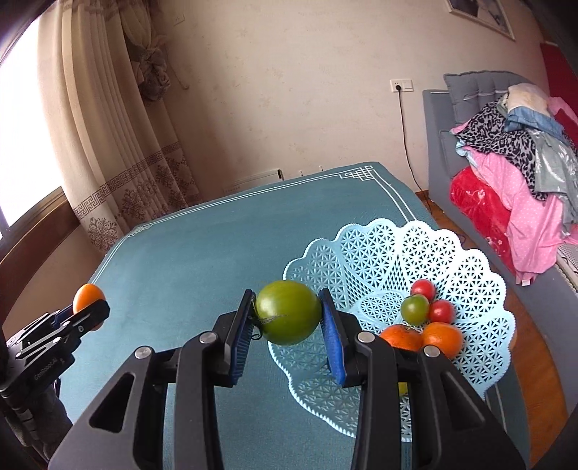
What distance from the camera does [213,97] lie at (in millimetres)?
1142

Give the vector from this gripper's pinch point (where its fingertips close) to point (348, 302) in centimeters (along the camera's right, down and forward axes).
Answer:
(6.3, 3.0, 9.1)

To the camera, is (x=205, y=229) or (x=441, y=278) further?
(x=205, y=229)

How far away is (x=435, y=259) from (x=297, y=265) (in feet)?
0.501

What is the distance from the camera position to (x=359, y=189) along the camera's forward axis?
0.418m

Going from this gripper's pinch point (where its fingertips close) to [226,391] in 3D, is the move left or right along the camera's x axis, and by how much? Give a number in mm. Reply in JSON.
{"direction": "left", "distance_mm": 62}

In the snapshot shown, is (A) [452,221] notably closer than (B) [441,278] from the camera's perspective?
No

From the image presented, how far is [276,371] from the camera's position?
18.9 centimetres

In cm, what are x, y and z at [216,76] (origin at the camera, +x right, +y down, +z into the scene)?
(-44.2, -101.5, 106.3)

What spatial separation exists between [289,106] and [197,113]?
0.593 metres

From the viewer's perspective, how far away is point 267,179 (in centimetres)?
147.9

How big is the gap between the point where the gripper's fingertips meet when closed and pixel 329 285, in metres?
0.104

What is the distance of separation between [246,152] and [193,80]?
0.633m

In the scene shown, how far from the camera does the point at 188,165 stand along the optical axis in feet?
4.578

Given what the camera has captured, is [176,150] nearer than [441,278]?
No

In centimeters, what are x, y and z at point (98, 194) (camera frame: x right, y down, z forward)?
(-65.7, -15.5, 55.4)

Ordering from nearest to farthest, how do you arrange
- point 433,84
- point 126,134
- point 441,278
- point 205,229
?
point 441,278
point 205,229
point 126,134
point 433,84

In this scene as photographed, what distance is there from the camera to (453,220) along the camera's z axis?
122.9cm

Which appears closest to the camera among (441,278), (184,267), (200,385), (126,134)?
(200,385)

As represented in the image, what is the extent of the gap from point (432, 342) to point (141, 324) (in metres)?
0.376

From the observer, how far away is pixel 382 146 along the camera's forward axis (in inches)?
52.90

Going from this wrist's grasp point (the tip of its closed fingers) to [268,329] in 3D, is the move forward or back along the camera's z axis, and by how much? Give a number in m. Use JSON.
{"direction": "back", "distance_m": 0.031}

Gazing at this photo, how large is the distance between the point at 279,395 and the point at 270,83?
4.767 ft

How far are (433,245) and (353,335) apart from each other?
187 mm

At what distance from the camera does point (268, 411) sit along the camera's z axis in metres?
0.157

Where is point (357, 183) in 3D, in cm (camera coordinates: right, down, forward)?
(14.9, -11.7, 44.3)

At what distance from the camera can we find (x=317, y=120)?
1262mm
